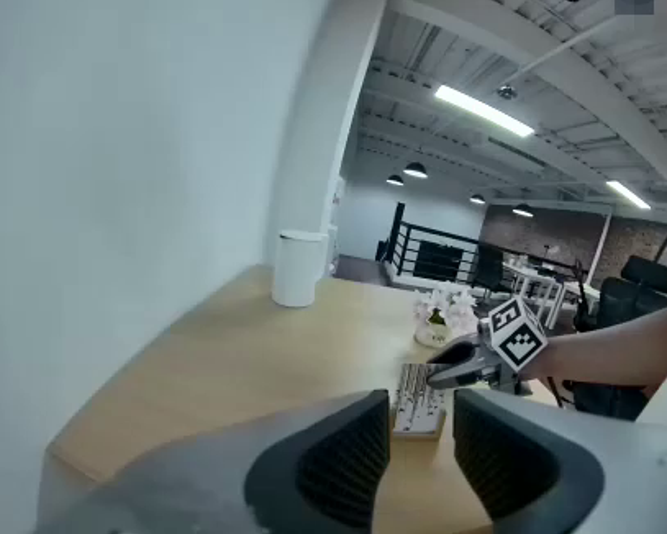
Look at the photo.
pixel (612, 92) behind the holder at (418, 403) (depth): 0.65 m
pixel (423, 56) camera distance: 2.04 m
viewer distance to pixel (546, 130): 2.25 m
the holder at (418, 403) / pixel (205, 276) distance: 0.67 m
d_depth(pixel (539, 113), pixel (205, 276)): 1.27 m
